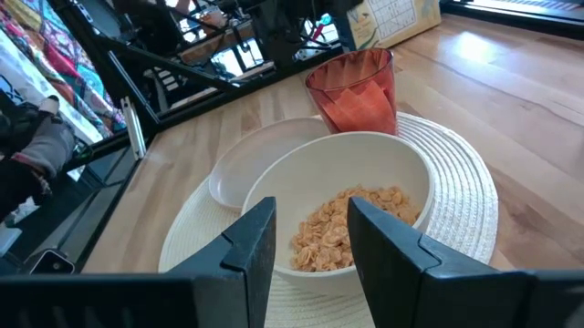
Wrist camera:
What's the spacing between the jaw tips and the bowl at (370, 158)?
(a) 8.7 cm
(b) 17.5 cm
(b) 17.5 cm

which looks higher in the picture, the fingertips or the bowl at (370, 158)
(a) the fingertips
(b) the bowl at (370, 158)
(b) the bowl at (370, 158)

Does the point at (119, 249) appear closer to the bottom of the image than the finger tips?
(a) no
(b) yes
(b) yes

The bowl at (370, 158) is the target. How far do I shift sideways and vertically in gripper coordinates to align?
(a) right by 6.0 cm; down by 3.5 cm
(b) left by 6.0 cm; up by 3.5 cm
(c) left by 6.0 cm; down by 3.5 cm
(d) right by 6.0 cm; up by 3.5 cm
(a) right by 6.0 cm; down by 3.5 cm

